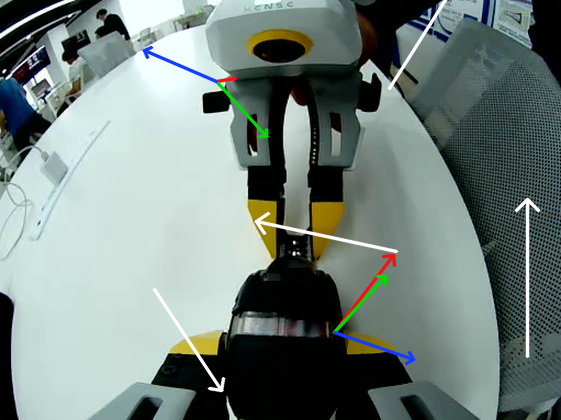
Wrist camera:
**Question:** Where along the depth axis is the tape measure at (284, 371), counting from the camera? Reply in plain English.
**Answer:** 6.6 cm or so.

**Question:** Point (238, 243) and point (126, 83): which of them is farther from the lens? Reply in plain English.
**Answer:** The farther one is point (126, 83).

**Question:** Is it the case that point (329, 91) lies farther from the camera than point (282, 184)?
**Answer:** No

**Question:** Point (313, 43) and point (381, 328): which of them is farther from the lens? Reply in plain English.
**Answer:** That's point (381, 328).

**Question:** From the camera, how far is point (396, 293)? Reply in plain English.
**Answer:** Depth: 15.2 cm.

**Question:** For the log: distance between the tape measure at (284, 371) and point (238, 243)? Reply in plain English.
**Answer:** They're about 13.1 cm apart.

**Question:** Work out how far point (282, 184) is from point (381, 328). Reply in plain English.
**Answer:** Close to 12.5 cm.

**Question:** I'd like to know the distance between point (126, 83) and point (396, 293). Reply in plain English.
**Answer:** I'd say 86.6 cm.

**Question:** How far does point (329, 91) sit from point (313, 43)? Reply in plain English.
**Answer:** Estimated: 4.6 cm.

